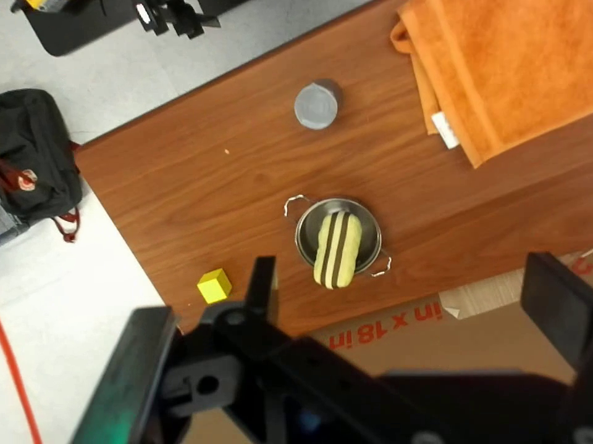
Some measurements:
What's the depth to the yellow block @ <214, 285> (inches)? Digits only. 23
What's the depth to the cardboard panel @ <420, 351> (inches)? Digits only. 20
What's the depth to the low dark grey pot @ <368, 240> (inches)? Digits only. 21
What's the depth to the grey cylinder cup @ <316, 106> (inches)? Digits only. 17
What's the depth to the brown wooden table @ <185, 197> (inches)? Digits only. 22
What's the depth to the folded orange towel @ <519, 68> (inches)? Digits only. 17
